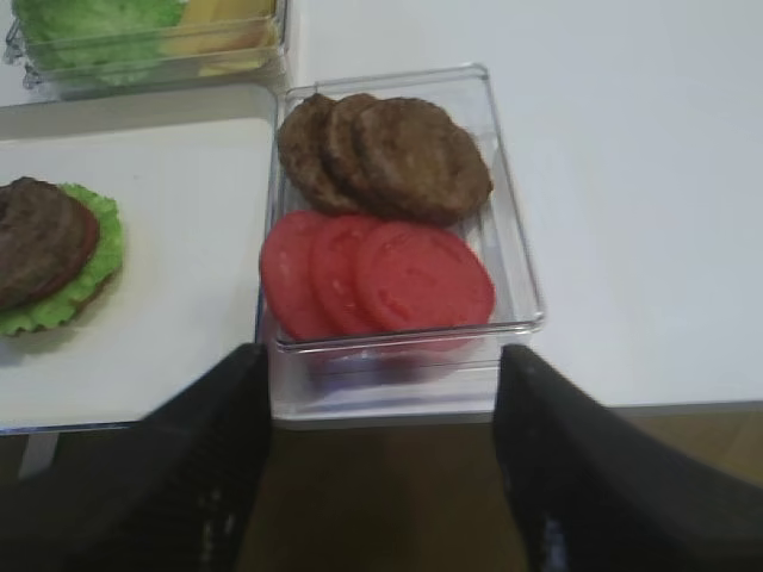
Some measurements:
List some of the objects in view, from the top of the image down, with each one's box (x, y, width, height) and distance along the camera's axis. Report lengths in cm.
- clear plastic container: [5, 0, 285, 99]; 41.8 cm
- green lettuce leaf: [12, 0, 173, 86]; 43.7 cm
- clear plastic container: [260, 66, 285, 355]; 31.8 cm
- white cutting board: [0, 85, 277, 345]; 41.6 cm
- brown burger patty: [322, 93, 56, 101]; 33.5 cm
- brown burger patty: [278, 94, 86, 120]; 34.6 cm
- brown burger patty: [353, 98, 139, 127]; 34.6 cm
- brown burger patty: [0, 178, 85, 132]; 33.8 cm
- green lettuce leaf: [0, 184, 124, 152]; 35.3 cm
- red tomato slice: [24, 199, 76, 105]; 35.2 cm
- red tomato slice: [260, 211, 77, 129]; 30.0 cm
- red tomato slice: [310, 216, 73, 119]; 31.8 cm
- red tomato slice: [355, 222, 140, 108]; 31.8 cm

